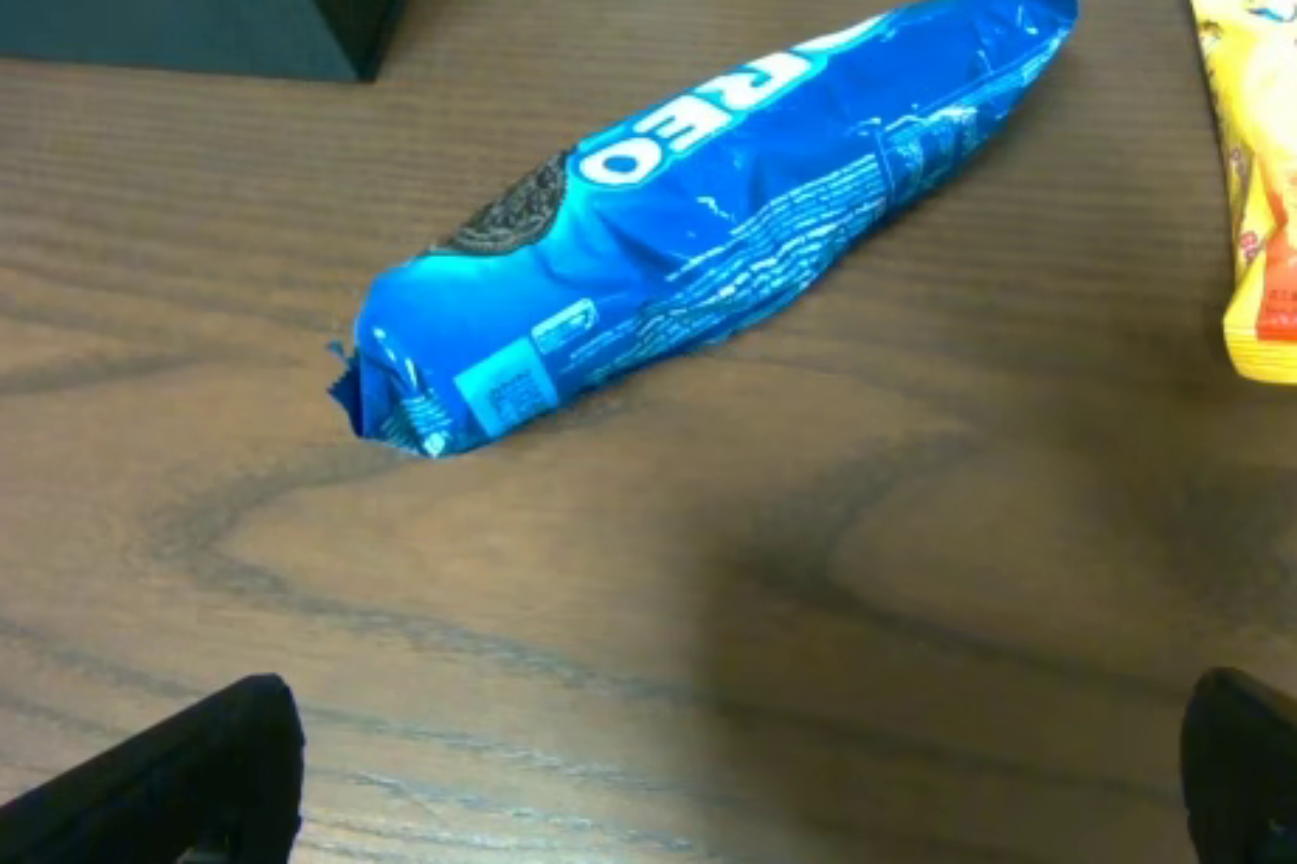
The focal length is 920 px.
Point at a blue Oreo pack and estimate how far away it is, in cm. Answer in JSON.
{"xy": [659, 240], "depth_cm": 19.2}
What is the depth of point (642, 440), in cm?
21.2
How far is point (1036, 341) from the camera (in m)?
0.216
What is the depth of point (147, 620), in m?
0.203
